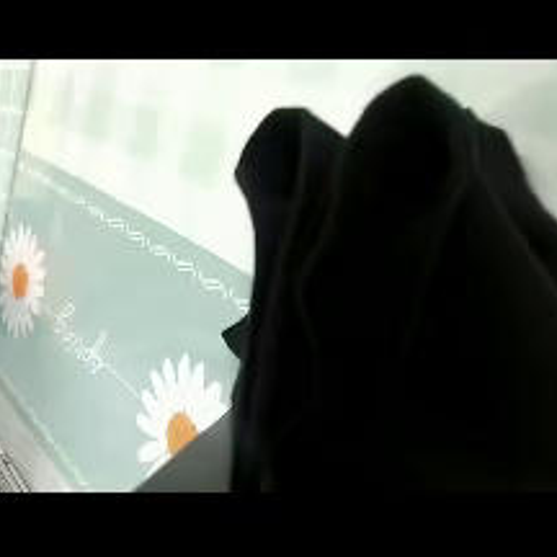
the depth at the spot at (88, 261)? I'd estimate 0.517 metres.
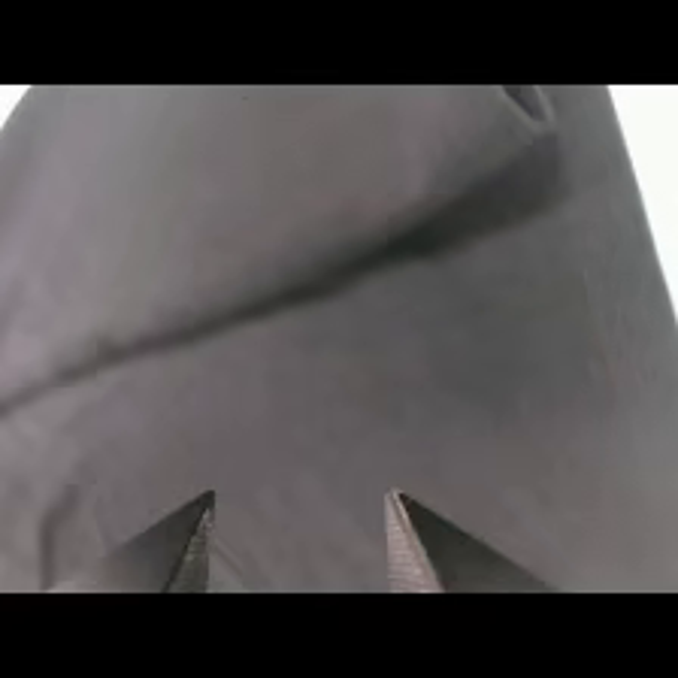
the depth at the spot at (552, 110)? I'd estimate 0.192 metres.
